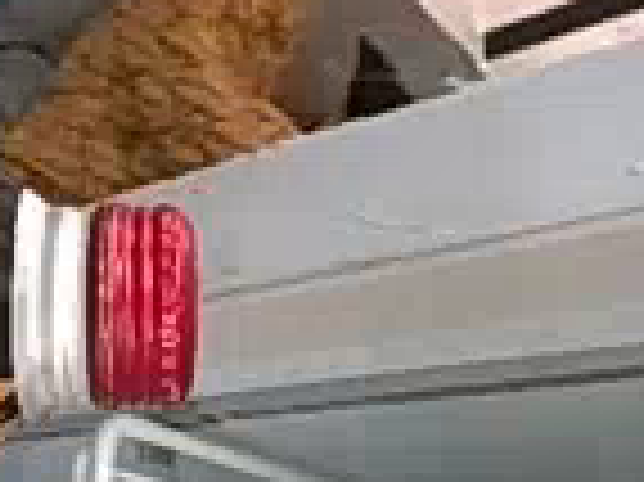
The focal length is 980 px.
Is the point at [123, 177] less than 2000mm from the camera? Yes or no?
Yes
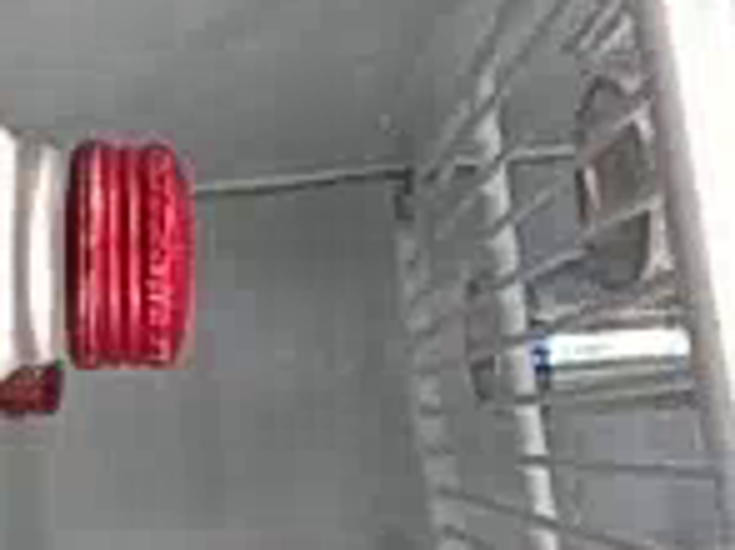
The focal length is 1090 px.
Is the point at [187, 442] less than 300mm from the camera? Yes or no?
No
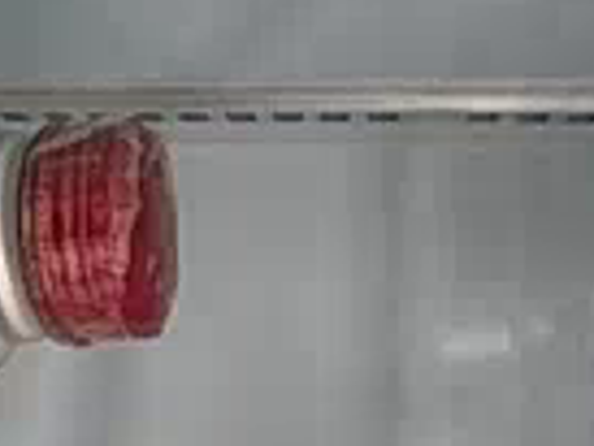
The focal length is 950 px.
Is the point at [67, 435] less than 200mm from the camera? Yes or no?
No
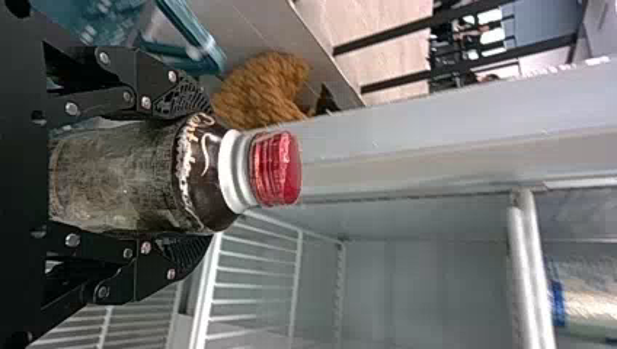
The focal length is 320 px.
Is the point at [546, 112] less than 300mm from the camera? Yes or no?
Yes
